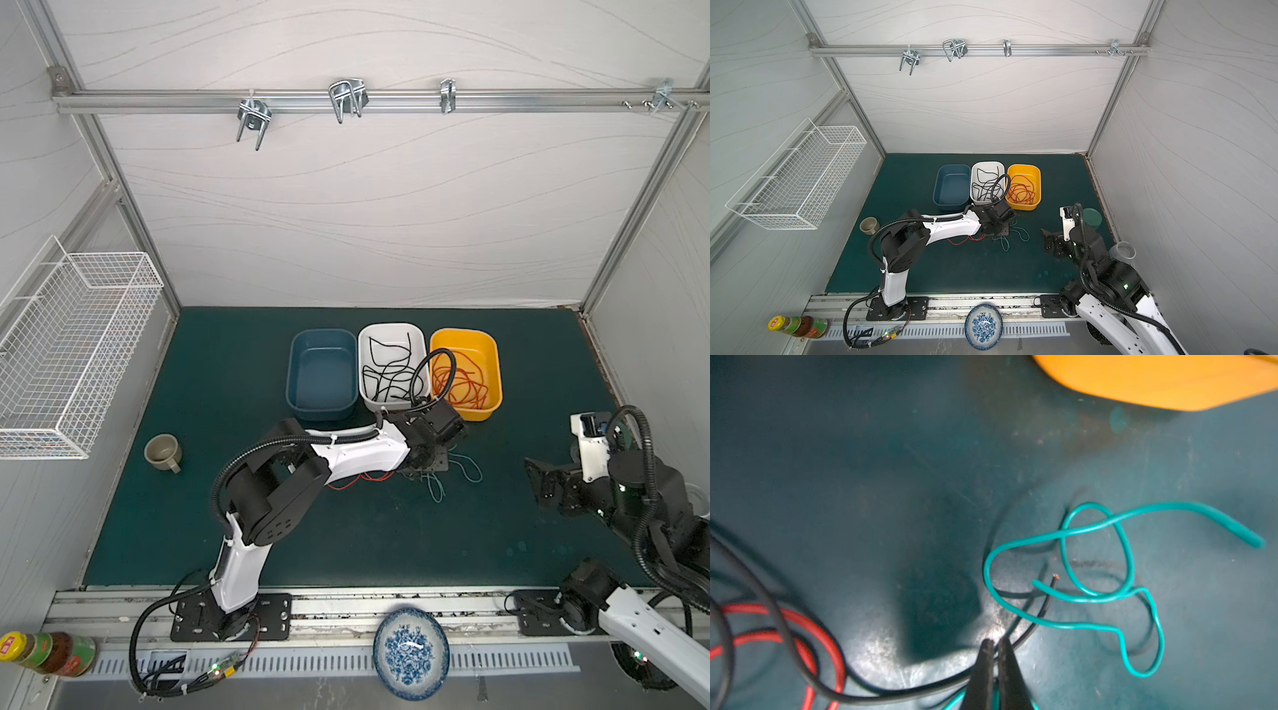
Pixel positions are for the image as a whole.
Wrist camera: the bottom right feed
### What's the depth to the spot at x=981, y=402? Measure in meters.
0.104

### What's the distance from my viewpoint to the spot at x=811, y=544? Measure in meters.
0.093

### Which is farther from the spot the photo was taken from, the spot at x=1152, y=395 or the spot at x=740, y=404?
spot at x=1152, y=395

### Straight-line distance, the spot at x=981, y=402 to the spot at x=883, y=605? Measure in meters.
0.102

